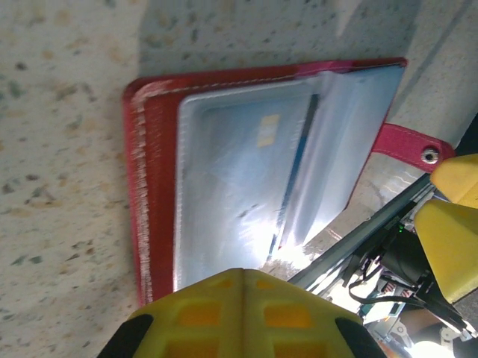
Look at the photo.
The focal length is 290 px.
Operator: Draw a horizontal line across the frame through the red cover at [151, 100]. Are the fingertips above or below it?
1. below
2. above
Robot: 1. below
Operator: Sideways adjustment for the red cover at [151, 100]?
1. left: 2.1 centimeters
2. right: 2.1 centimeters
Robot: 1. left: 2.1 centimeters
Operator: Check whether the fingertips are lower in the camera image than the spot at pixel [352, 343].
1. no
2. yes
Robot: 1. no
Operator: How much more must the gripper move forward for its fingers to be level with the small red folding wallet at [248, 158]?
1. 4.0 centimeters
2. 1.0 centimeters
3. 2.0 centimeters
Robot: 3. 2.0 centimeters
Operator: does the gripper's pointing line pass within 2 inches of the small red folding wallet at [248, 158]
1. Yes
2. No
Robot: 1. Yes
